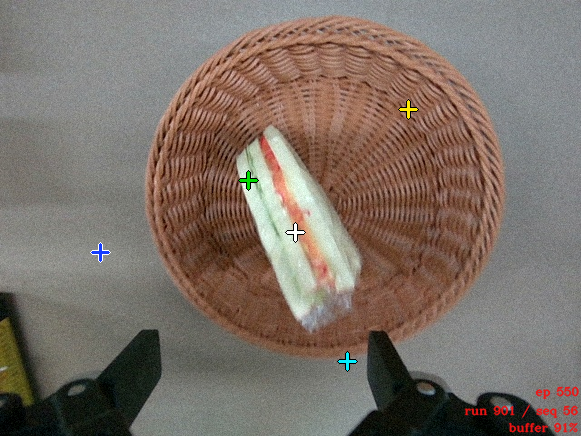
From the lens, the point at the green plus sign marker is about 289mm away.
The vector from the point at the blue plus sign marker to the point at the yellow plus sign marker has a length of 341mm.
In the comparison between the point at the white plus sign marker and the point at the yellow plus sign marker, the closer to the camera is the point at the white plus sign marker.
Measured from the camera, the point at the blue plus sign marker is 379mm away.
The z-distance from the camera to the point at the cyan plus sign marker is 413mm.
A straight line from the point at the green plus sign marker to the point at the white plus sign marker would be 68mm long.
